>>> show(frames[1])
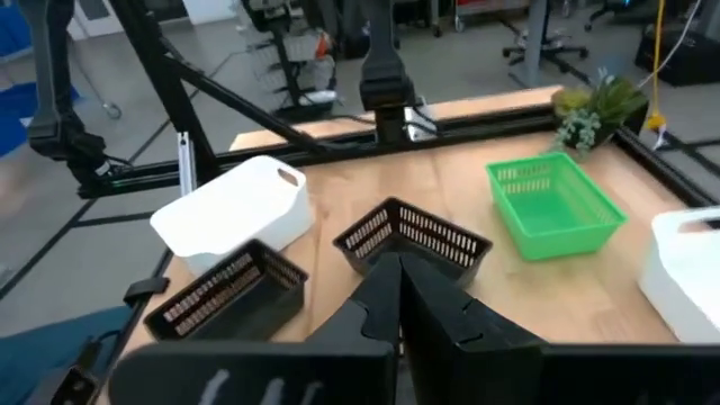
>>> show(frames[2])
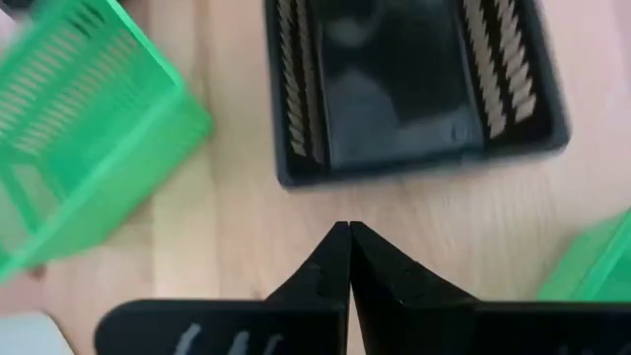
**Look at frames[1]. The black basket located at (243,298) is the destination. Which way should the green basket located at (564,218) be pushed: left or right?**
Left

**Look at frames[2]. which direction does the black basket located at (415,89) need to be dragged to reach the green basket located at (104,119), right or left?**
Left

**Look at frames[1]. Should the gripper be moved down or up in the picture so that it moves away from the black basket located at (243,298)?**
Up

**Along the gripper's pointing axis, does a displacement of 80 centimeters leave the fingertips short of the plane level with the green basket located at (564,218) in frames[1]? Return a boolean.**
False

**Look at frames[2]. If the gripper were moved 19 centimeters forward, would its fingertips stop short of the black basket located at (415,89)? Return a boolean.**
False

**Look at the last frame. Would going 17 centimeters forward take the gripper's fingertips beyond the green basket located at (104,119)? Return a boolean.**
True

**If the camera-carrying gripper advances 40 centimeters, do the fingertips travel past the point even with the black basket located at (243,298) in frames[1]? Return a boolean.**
True

